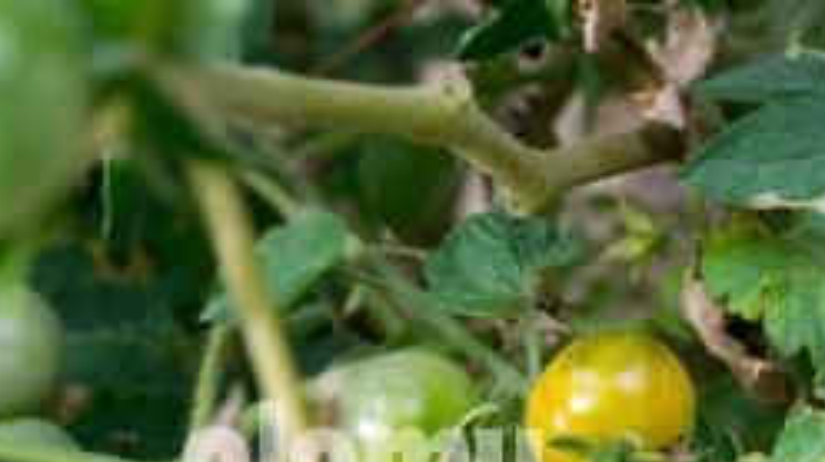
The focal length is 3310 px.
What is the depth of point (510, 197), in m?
0.603
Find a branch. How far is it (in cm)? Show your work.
Location: (424, 124)
Endpoints: (171, 78), (676, 157)
Apparent size = √((676 − 171)² + (157 − 78)²) = 511 px
Physical size ≈ 8.1 cm
Distance from the camera = focal length × physical size / apparent size = 3310 × 8.1 / 511 = 52.5 cm
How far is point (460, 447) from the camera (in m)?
0.577
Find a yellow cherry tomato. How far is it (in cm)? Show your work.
Location: (610, 397)
Endpoints: (527, 423), (686, 373)
Apparent size = √((686 − 527)² + (423 − 373)²) = 167 px
Physical size ≈ 3.0 cm
Distance from the camera = focal length × physical size / apparent size = 3310 × 3.0 / 167 = 59.5 cm
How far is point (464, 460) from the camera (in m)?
0.578
